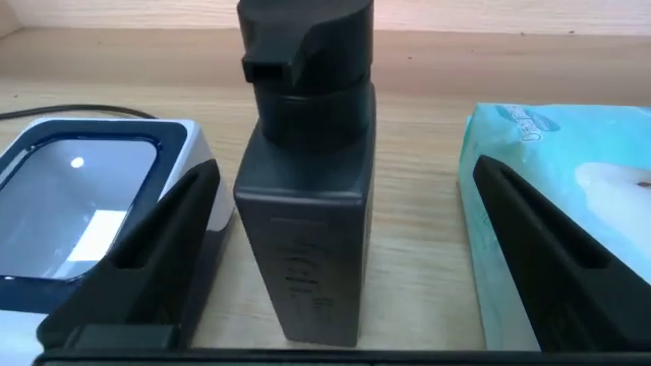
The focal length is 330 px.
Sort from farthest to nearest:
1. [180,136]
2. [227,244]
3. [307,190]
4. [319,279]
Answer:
[227,244] > [180,136] > [319,279] > [307,190]

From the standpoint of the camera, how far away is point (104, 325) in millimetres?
60

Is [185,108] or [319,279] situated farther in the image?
[185,108]

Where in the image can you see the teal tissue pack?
(550, 193)

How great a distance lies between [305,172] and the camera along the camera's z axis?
91mm

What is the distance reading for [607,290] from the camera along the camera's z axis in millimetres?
70

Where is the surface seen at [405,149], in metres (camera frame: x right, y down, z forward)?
(0.069, -0.027, 0.282)

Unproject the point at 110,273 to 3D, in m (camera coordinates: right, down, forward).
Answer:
(-0.047, 0.021, 0.073)

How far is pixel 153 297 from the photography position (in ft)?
0.240

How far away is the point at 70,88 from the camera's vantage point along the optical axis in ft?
1.143

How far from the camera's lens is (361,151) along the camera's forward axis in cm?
9.4

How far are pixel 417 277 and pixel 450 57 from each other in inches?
10.21

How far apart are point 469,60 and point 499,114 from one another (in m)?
0.196

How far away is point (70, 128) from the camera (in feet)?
0.558

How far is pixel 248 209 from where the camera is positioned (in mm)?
92

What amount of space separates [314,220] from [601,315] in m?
0.066

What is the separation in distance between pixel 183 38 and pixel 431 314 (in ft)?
1.434

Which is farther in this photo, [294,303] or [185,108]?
[185,108]
